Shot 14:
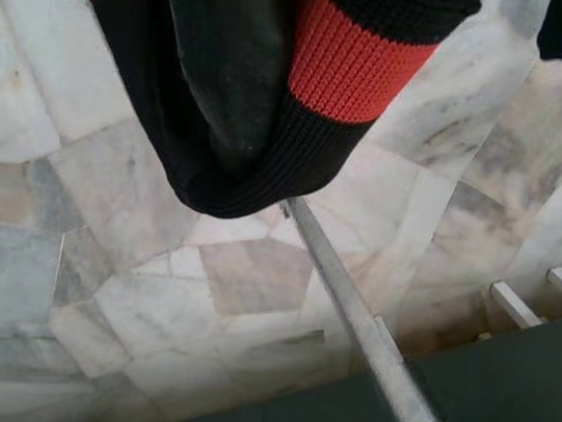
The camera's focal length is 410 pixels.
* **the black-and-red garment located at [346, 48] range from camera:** 6 cm
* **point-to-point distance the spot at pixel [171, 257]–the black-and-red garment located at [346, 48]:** 91 cm
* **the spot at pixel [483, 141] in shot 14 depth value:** 94 cm
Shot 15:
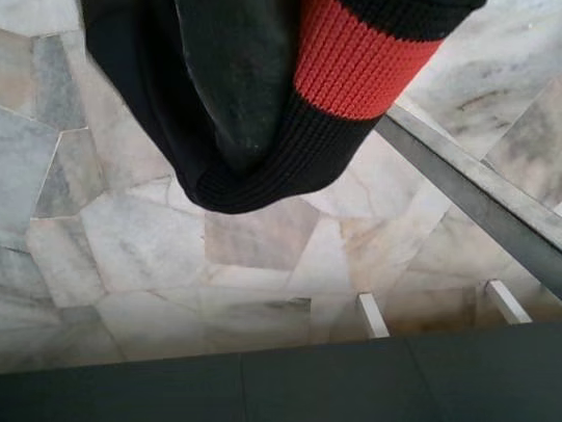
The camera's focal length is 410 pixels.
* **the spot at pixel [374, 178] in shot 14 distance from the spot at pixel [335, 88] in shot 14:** 89 cm
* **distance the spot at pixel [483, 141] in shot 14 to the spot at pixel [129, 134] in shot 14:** 75 cm
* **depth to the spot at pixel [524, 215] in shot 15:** 18 cm
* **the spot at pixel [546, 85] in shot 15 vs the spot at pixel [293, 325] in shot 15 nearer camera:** the spot at pixel [546, 85] in shot 15
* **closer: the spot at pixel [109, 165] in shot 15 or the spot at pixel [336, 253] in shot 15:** the spot at pixel [109, 165] in shot 15
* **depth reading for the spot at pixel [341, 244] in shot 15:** 103 cm
